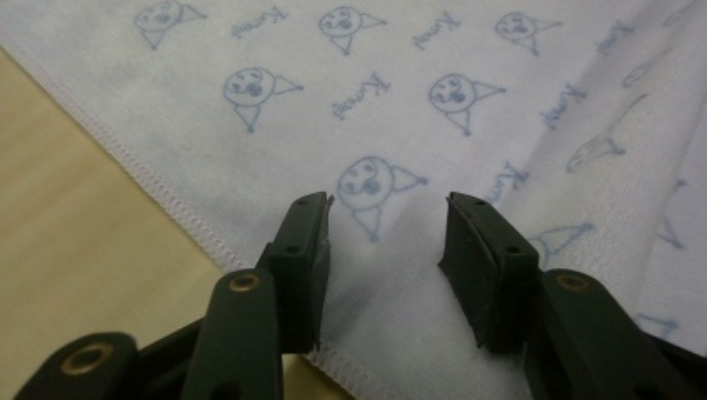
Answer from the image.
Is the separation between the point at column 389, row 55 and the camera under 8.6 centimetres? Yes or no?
no
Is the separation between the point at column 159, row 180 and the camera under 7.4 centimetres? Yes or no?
no
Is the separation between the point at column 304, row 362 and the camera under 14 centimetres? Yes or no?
yes
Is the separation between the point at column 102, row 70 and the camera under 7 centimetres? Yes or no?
no
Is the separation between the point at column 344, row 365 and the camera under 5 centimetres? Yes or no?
no
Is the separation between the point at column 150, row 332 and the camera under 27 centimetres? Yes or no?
yes
